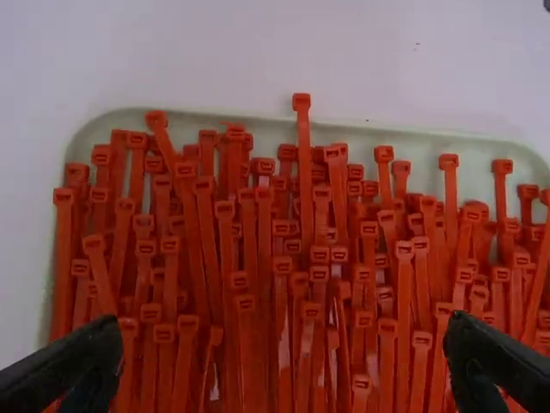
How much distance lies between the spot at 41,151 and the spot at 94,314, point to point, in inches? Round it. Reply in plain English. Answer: Around 3 inches, point to point.
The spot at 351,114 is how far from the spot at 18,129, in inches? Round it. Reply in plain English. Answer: Roughly 7 inches in a straight line.
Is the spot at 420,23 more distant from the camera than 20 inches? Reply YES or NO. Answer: NO.
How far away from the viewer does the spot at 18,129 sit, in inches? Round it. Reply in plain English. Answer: Estimated at 7 inches.
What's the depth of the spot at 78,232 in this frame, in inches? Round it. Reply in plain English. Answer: Close to 6 inches.
